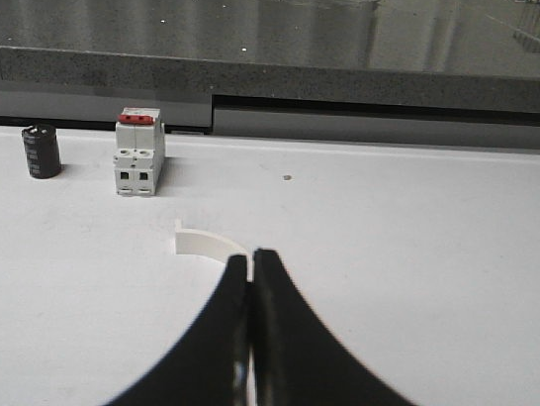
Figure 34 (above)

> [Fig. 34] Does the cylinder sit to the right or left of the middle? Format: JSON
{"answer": "left"}
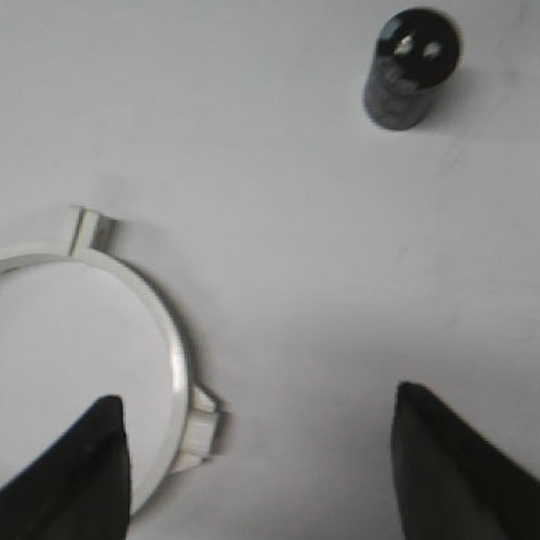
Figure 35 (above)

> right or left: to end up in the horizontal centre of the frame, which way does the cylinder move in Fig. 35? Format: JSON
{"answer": "left"}
